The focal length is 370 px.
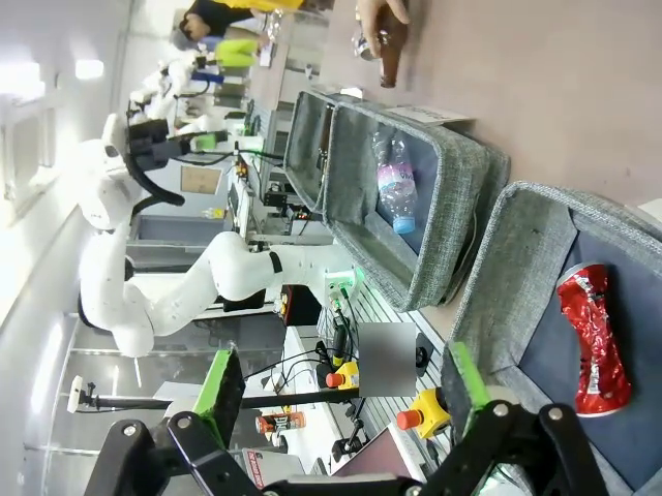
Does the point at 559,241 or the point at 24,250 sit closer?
the point at 559,241

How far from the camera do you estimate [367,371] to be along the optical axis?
3.158 feet

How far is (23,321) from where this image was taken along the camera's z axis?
234.8 centimetres

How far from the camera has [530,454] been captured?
0.088 metres

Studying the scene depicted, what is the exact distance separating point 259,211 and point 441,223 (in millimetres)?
2158

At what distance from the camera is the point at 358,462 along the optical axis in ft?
2.655

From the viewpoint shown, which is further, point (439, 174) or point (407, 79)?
point (407, 79)

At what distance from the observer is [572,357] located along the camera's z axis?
29.8 cm

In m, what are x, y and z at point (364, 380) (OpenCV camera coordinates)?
(0.088, 0.334, 0.956)

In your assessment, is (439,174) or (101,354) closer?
(439,174)

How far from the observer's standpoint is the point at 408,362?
72.5 centimetres

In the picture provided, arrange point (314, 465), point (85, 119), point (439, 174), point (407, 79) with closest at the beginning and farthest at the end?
point (439, 174) → point (407, 79) → point (314, 465) → point (85, 119)

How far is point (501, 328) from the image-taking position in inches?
14.65

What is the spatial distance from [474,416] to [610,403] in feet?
0.741

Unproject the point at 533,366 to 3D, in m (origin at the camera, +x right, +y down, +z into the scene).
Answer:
(0.210, 0.116, 0.340)

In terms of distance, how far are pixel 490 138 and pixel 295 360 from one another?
100.6 centimetres

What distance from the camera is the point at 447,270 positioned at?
42.6 centimetres

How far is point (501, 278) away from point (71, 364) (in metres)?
3.827

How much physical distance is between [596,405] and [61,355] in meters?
4.018

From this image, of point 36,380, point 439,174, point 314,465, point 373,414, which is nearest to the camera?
point 439,174

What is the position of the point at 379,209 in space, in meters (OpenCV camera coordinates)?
(0.083, -0.081, 0.650)

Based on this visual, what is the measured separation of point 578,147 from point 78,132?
175.81 inches

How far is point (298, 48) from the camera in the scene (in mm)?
2219
